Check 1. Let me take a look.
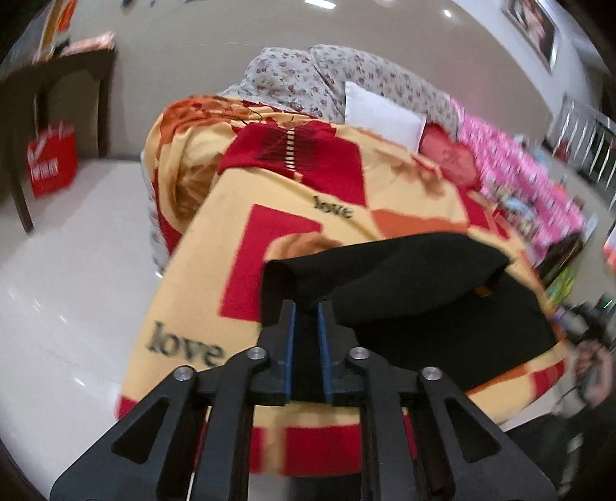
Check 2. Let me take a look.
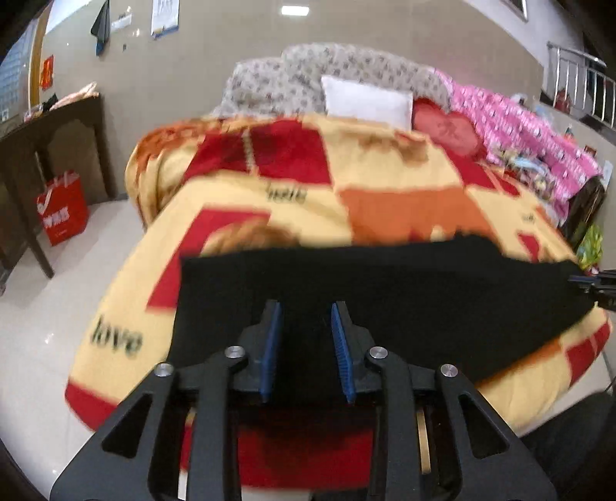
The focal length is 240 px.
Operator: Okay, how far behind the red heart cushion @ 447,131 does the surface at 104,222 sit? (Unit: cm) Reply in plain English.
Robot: The gap is 28.0 centimetres.
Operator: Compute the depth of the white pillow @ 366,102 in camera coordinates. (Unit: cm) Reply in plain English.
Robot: Close to 78.5 centimetres.
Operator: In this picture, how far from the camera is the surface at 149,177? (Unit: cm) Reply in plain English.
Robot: Estimated at 38.0 centimetres.
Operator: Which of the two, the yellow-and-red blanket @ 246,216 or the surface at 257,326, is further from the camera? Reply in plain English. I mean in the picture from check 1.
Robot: The yellow-and-red blanket @ 246,216 is deeper.
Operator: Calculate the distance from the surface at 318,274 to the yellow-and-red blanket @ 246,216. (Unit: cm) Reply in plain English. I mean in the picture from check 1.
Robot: approx 12.0 centimetres
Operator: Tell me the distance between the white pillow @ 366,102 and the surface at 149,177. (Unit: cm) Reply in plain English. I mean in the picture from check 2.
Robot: Best guess: 81.6 centimetres.
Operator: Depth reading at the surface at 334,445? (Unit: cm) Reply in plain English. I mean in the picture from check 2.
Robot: Around 9.8 centimetres.
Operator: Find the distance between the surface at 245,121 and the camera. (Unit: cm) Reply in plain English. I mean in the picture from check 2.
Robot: About 58.2 centimetres from the camera.
